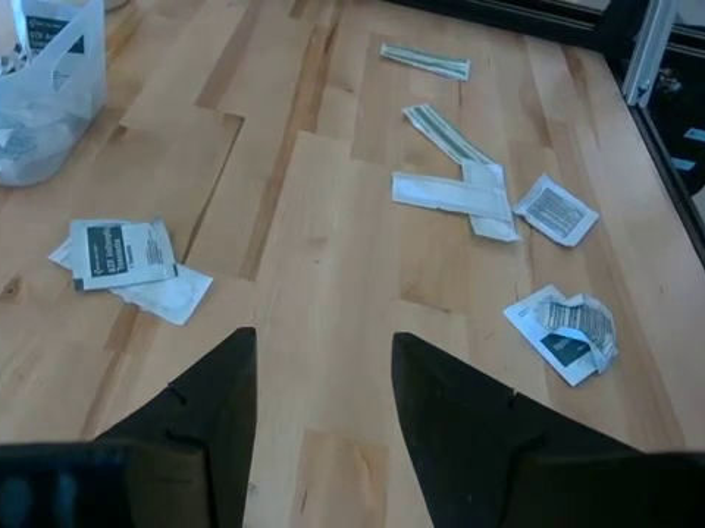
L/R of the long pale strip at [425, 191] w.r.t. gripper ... right
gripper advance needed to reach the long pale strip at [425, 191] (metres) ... 0.257
